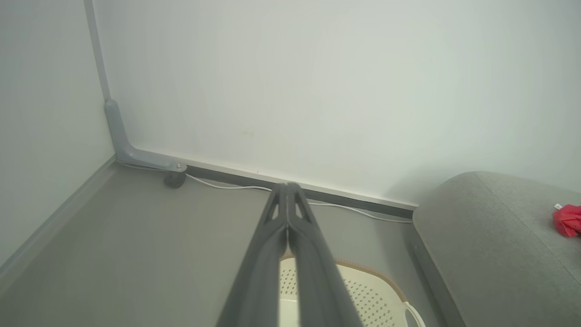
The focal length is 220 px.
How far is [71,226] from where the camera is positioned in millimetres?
508

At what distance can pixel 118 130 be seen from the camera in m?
0.589

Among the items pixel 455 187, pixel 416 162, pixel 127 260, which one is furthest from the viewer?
pixel 416 162

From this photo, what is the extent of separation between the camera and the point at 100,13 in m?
0.453

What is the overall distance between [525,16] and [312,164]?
611 millimetres

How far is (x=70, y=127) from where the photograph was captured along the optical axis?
45.7 centimetres

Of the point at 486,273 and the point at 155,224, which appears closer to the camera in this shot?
the point at 486,273

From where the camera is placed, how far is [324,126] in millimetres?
628

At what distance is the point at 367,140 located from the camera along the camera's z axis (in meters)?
0.653

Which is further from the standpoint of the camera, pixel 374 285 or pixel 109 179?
pixel 109 179

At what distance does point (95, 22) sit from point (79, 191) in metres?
0.390

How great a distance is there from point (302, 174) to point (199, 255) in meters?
0.383

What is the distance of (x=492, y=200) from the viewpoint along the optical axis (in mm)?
475

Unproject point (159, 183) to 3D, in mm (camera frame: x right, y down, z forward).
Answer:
(-398, 78, 674)

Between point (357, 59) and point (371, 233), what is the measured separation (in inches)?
21.13

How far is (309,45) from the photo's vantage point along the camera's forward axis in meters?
0.498

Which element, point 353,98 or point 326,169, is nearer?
point 353,98

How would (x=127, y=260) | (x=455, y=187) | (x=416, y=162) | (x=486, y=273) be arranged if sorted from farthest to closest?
(x=416, y=162)
(x=455, y=187)
(x=127, y=260)
(x=486, y=273)

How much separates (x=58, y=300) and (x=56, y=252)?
114 millimetres

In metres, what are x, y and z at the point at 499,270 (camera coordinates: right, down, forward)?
(0.407, 0.218, 0.409)

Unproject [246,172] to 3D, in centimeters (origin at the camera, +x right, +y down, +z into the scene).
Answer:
(-14.3, 4.8, 73.2)

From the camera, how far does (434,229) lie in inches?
22.86

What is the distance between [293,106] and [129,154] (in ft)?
1.604
